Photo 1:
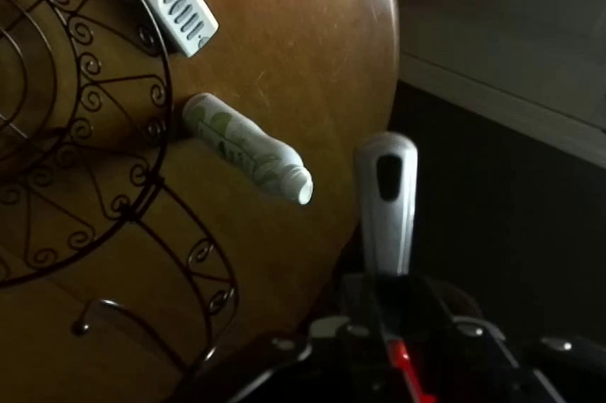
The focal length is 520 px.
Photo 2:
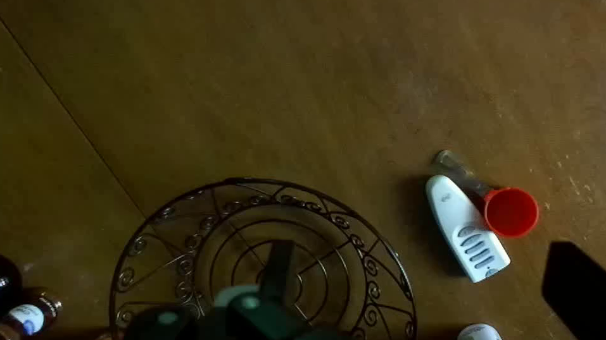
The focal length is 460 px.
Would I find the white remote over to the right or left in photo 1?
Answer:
left
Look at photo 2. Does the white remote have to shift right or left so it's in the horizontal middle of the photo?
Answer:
left
